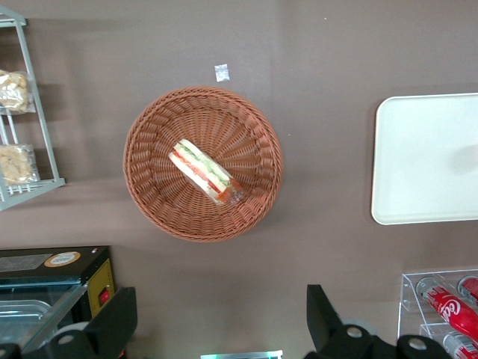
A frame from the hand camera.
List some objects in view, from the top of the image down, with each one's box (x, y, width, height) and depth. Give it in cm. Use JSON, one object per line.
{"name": "gray metal rack", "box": [0, 5, 65, 206], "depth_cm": 49.9}
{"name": "packaged bread", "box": [0, 70, 35, 44], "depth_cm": 46.2}
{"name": "brown wicker basket", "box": [124, 87, 158, 155], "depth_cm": 56.5}
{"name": "white tray", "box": [371, 93, 107, 131], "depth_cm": 59.7}
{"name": "wrapped sandwich", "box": [169, 139, 74, 65], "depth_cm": 49.0}
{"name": "packaged bread", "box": [0, 144, 39, 41], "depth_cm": 48.2}
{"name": "clear plastic bin", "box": [397, 269, 81, 74], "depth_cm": 68.3}
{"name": "red soda bottle", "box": [416, 277, 62, 64], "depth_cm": 55.8}

